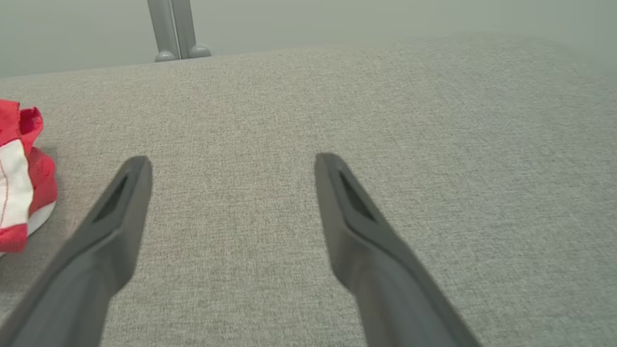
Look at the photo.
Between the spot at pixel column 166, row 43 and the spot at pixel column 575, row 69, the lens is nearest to the spot at pixel column 575, row 69.
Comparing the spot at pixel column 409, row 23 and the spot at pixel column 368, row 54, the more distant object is the spot at pixel column 409, row 23.
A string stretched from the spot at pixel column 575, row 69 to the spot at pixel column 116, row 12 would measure 59.8 centimeters.
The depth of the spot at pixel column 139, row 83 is 35.0 centimeters.
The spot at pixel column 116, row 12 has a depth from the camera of 60.5 centimeters.
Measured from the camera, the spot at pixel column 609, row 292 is 21.9 centimeters away.
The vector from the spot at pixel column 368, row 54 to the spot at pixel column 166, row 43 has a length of 41.3 centimeters.
